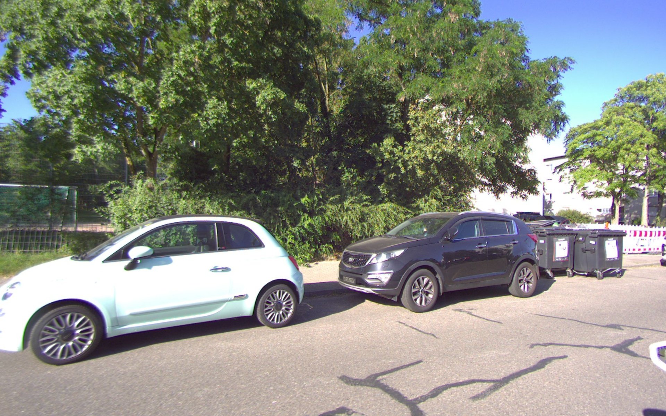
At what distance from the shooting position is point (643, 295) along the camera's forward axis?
677 centimetres

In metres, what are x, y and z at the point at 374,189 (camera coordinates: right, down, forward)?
(1.39, -0.70, 12.13)

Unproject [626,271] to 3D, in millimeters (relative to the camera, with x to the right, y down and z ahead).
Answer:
(8572, 1716, 10065)

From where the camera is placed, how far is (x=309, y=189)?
1032 centimetres

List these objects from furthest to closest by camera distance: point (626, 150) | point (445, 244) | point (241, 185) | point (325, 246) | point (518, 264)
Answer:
point (626, 150)
point (325, 246)
point (241, 185)
point (518, 264)
point (445, 244)

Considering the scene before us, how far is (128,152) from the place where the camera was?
11.4m

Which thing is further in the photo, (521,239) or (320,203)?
(320,203)

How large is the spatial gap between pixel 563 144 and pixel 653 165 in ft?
28.6

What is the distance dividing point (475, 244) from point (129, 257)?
5.37m

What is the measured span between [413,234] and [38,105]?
26.1 feet

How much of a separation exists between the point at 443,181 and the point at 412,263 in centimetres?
721

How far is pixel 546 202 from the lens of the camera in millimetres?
68214

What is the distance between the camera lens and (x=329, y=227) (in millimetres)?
11042

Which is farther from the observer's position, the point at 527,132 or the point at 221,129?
the point at 527,132

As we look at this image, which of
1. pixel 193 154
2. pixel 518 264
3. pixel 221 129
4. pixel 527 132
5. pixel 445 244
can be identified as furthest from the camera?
pixel 193 154

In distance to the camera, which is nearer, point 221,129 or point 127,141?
point 221,129

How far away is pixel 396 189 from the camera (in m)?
11.9

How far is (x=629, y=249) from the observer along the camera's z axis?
14.9 metres

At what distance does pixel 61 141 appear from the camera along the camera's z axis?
10722 mm

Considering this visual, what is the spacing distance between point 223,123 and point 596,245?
10.00 metres

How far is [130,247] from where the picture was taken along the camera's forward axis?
12.2 ft

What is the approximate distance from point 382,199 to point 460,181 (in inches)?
118

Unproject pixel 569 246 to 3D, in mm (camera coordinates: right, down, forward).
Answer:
(6497, 968, 9507)
